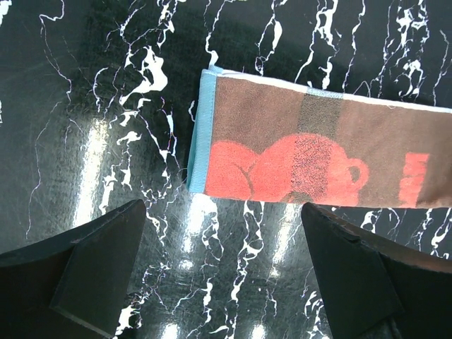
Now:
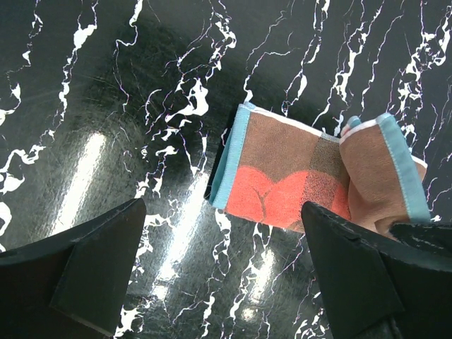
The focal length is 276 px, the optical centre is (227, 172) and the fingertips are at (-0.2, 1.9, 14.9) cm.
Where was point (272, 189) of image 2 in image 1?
[257, 162]
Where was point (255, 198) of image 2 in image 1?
[238, 175]
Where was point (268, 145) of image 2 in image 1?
[244, 112]
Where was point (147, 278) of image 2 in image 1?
[136, 275]
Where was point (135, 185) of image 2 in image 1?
[101, 181]
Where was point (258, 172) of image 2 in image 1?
[238, 145]
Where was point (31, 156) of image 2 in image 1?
out of view
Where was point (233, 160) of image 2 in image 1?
[204, 137]
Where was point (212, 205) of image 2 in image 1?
[189, 190]
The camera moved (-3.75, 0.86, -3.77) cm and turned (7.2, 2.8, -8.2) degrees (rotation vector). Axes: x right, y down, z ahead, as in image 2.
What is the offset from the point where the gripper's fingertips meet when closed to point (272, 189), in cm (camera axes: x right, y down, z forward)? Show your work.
In image 1: (257, 162)
Lens distortion: small
Corrected for the turn = (257, 162) rotated by (-7.2, -2.8, 8.2) degrees = (242, 200)
Parallax in x = 242 - 272 = -30 px
Pixels from centre = 242 - 227 = 15 px
Depth = (focal length * move right - pixels from centre * move ahead) / parallax = (276 * (-3.75) - 15 * (-3.77)) / (-30) = (-1035 - (-56.55)) / (-30) = -978.45 / (-30) = 32.6 cm
Right of the camera = (x - centre x) * depth / focal length = (272 - 227) * 32.6 / 276 = 5.3 cm
Down from the camera = (y - centre y) * depth / focal length = (189 - 172) * 32.6 / 276 = 2.0 cm
Offset = (right, down, depth) - fingertips = (5.3, 2.0, 32.6) - (-0.2, 1.9, 14.9) = (5.5, 0.1, 17.7) cm
Is that point where the fingertips would close? no
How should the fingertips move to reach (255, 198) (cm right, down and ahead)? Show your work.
In image 1: (238, 175)
Lens distortion: small
Corrected for the turn = (238, 175) rotated by (-7.2, -2.8, 8.2) degrees = (222, 210)
Parallax in x = 222 - 255 = -33 px
Pixels from centre = 222 - 227 = -5 px
Depth = (focal length * move right - pixels from centre * move ahead) / parallax = (276 * (-3.75) - (-5) * (-3.77)) / (-33) = (-1035 - 18.85) / (-33) = -1053.85 / (-33) = 31.9 cm
Right of the camera = (x - centre x) * depth / focal length = (255 - 227) * 31.9 / 276 = 3.2 cm
Down from the camera = (y - centre y) * depth / focal length = (198 - 172) * 31.9 / 276 = 3.0 cm
Offset = (right, down, depth) - fingertips = (3.2, 3.0, 31.9) - (-0.2, 1.9, 14.9) = (3.4, 1.1, 17.0) cm
Is that point where the fingertips would close? no
